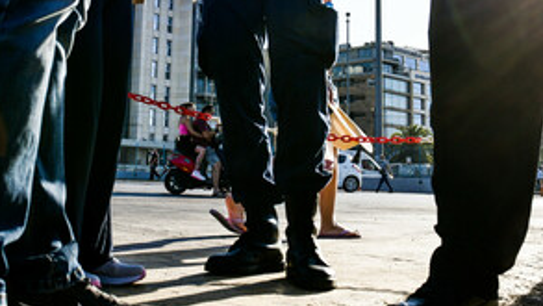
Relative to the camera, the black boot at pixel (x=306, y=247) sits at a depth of 199 cm.
